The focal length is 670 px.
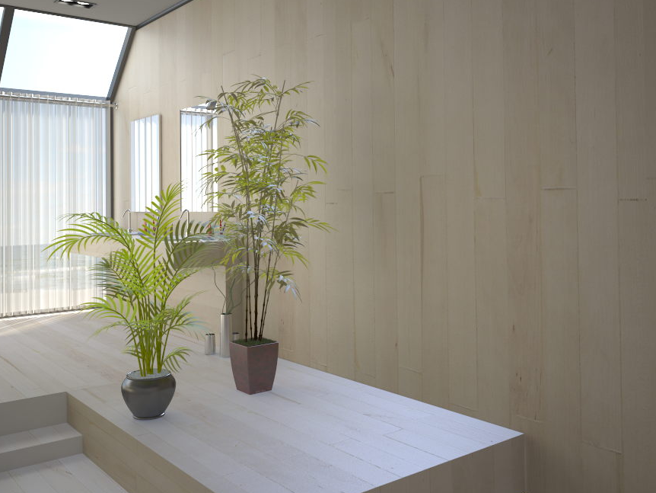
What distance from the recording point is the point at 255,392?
376 cm

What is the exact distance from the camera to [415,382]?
3593mm

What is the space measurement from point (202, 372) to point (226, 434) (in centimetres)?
117

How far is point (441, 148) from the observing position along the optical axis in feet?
11.0

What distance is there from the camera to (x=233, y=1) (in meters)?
4.92

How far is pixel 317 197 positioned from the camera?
4.20 meters

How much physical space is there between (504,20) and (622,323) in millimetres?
1421

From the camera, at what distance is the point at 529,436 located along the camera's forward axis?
3.04 meters

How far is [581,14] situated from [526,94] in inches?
15.8

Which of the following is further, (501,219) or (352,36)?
(352,36)

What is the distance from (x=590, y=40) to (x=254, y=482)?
2.18 meters

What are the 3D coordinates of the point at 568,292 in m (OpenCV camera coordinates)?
(1.01, 0.19, 2.83)

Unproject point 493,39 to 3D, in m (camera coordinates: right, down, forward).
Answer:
(0.77, -0.96, 3.06)

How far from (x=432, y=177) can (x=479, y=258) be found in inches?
19.6

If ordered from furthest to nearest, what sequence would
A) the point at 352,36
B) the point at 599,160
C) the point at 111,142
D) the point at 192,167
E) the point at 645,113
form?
the point at 111,142
the point at 192,167
the point at 352,36
the point at 599,160
the point at 645,113

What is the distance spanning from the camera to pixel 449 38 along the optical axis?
3.27 m

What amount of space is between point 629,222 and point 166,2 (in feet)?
14.5

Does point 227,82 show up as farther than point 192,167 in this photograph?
No

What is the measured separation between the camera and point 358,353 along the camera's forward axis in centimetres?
396

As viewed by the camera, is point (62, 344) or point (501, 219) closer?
point (501, 219)

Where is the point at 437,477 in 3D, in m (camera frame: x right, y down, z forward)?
(0.43, 0.90, 2.72)

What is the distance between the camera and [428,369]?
351 cm

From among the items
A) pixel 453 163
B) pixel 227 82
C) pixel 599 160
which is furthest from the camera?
pixel 227 82
